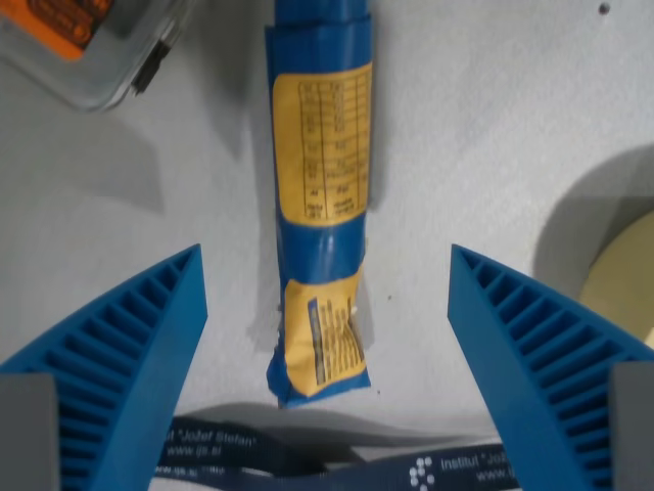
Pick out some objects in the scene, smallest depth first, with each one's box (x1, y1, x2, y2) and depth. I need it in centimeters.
- blue yellow wrapper tube: [266, 0, 373, 406], 18.0 cm
- clear plastic box: [0, 0, 194, 110], 19.1 cm
- yellow round object: [580, 213, 654, 348], 22.9 cm
- dark blue lanyard: [155, 418, 519, 491], 26.6 cm

